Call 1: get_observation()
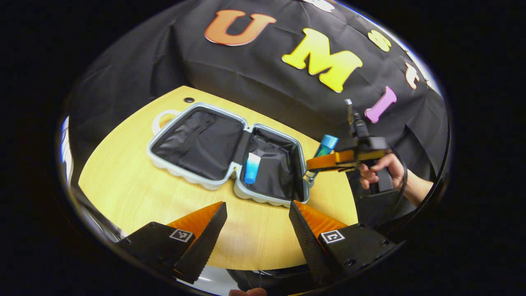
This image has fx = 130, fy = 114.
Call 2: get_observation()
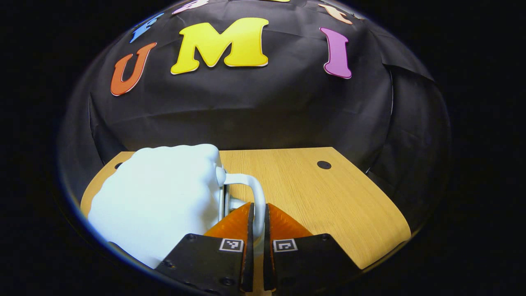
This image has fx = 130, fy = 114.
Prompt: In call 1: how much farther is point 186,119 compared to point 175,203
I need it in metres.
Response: 0.135 m farther.

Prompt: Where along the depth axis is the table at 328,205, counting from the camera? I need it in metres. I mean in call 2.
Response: Close to 0.258 m.

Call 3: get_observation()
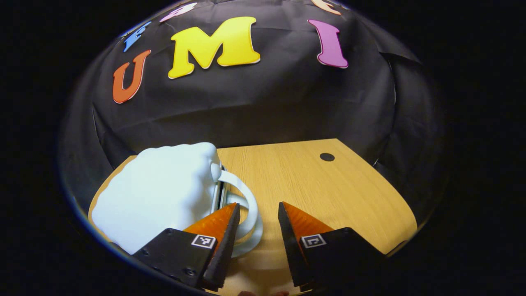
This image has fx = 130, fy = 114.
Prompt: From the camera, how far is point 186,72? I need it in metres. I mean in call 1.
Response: It's 0.484 m away.

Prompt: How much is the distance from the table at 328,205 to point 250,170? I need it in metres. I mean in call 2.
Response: They're about 0.246 m apart.

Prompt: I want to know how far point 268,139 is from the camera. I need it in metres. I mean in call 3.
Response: 0.490 m.

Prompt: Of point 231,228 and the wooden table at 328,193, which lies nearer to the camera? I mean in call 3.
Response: point 231,228

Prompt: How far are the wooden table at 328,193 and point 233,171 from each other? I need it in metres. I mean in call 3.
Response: That's roughly 0.265 m.

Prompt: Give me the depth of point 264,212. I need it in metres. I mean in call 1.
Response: The camera is 0.312 m from point 264,212.

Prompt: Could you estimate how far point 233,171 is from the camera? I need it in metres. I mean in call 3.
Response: Depth: 0.362 m.

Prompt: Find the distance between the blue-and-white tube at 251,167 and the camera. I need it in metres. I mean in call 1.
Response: 0.362 m or so.

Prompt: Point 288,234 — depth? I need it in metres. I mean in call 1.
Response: The depth is 0.286 m.

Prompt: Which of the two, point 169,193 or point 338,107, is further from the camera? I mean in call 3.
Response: point 338,107

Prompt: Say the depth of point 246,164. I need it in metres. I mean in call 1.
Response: It's roughly 0.366 m from the lens.

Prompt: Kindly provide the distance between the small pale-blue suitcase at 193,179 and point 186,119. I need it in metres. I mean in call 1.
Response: approx 0.227 m

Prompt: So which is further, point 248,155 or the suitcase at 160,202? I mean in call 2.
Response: Probably point 248,155.

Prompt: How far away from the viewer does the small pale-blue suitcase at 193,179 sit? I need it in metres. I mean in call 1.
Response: 0.245 m, roughly.

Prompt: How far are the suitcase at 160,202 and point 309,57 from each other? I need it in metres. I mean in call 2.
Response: They're about 0.543 m apart.

